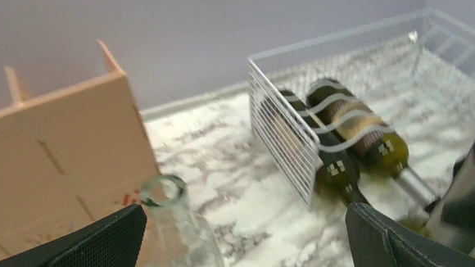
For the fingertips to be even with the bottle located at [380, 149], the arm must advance 26.9 centimeters.
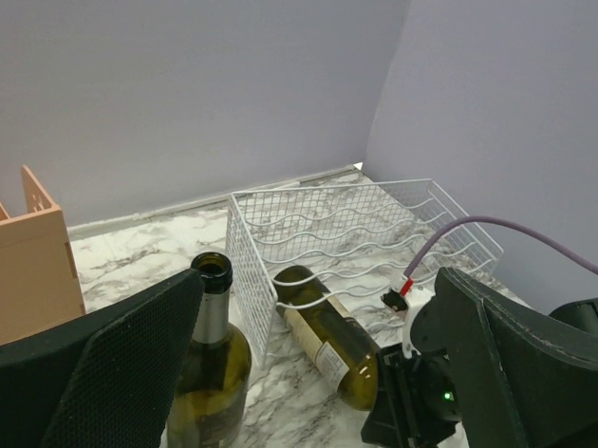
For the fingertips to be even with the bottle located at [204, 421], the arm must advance 1.1 centimeters.
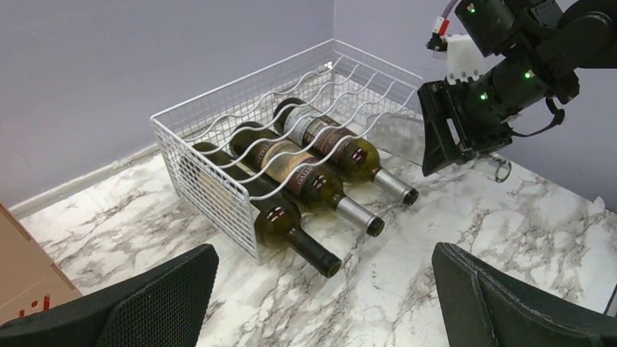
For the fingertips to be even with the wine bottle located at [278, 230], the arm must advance 21.3 centimeters.
